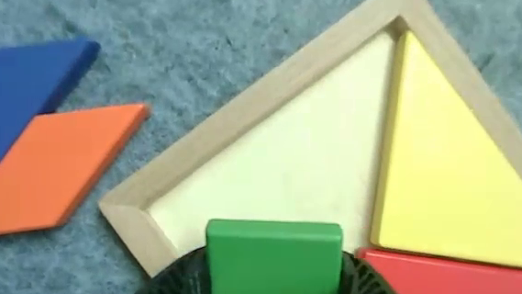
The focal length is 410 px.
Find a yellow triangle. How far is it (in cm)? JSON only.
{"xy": [452, 175], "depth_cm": 13.0}
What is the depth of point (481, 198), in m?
0.130
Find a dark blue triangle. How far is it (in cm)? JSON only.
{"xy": [3, 102], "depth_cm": 12.8}
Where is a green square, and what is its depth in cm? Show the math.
Position in the image: (274, 281)
Edges: (210, 279), (338, 283)
Size in pixels = sqrt((338 - 210)^2 + (283 - 279)^2) = 128 px
Real size ≈ 3.5 cm
Distance = focal length * real size / size in pixels = 410 * 3.5 / 128 = 11.2 cm
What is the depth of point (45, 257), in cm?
13.8
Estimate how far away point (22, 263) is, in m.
0.138
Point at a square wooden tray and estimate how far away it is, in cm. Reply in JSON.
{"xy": [261, 93], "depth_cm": 13.1}
